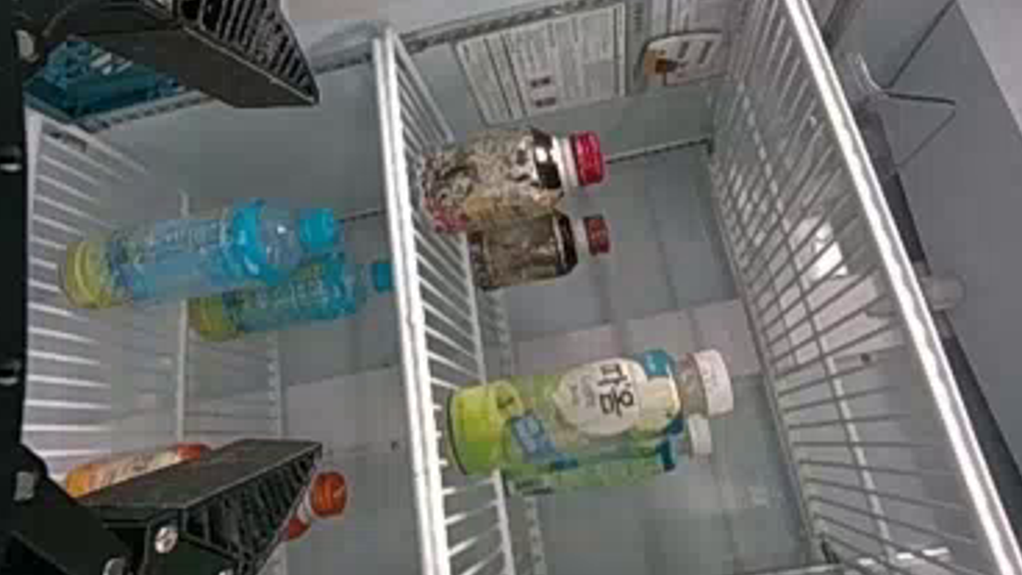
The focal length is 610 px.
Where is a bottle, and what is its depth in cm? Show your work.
Pixel: (229, 248)
Edges: (63, 277), (336, 228)
Apparent span = √((336 − 63)² + (277 − 228)²) = 277 px
Physical span ≈ 20.2 cm
Depth = focal length × physical span ÷ apparent span = 610 × 20.2 ÷ 277 = 44.5 cm
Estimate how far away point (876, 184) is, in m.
0.347
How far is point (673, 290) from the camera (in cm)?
69.9
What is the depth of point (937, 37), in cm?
55.8
